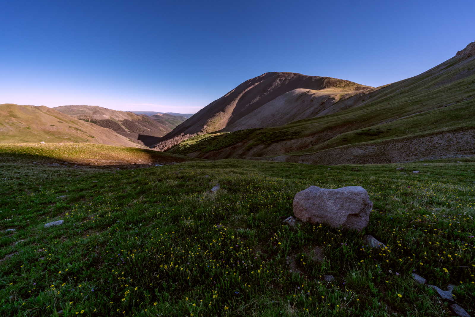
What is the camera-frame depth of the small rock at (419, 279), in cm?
360.7
